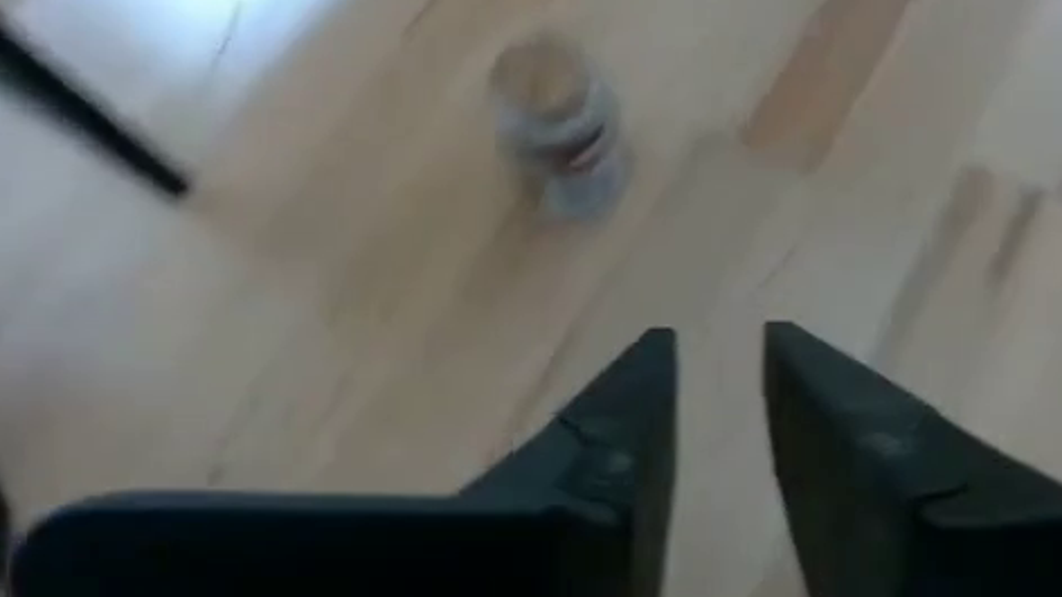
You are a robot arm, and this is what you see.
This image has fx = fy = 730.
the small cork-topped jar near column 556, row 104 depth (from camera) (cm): 21.5
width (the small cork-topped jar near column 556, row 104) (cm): 3.7
